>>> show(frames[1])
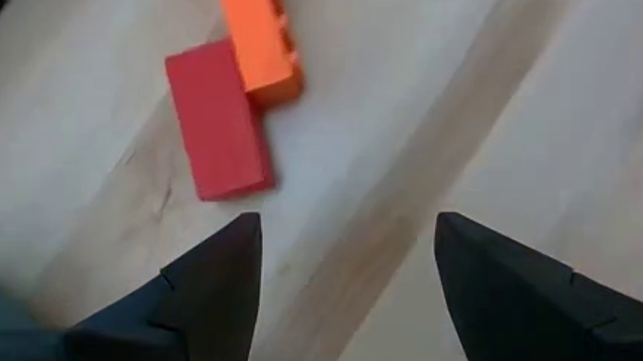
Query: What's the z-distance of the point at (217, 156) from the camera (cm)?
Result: 18.5 cm.
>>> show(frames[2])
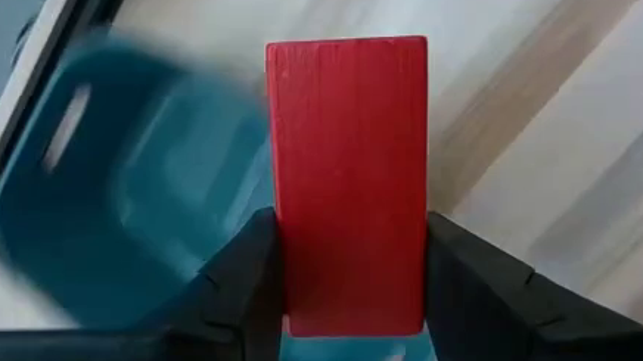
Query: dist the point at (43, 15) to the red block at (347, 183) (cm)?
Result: 25.8 cm.
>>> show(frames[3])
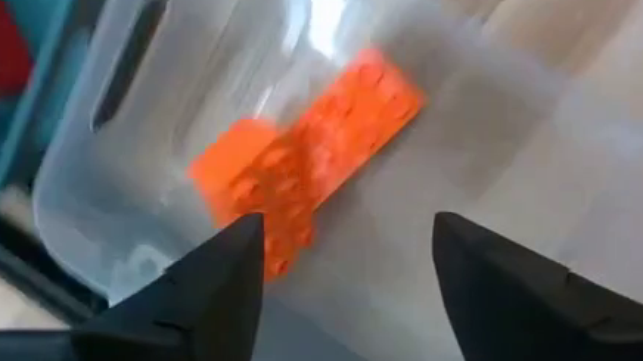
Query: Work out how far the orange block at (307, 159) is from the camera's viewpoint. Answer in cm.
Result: 18.1 cm.
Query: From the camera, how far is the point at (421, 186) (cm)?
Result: 21.9 cm.
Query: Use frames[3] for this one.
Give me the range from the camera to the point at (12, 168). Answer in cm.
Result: 17.0 cm.
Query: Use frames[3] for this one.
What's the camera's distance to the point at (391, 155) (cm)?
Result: 21.7 cm.
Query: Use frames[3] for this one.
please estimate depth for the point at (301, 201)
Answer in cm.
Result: 18.3 cm.
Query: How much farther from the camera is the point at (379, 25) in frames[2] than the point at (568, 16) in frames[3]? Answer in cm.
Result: 5.6 cm.
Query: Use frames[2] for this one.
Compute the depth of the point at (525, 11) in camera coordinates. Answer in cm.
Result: 22.9 cm.
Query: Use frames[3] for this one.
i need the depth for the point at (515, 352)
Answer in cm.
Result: 7.6 cm.
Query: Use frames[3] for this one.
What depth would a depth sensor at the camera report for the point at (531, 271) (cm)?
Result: 7.7 cm.
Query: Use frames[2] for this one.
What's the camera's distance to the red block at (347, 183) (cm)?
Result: 9.1 cm.
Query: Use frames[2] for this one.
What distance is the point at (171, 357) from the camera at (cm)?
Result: 4.0 cm.
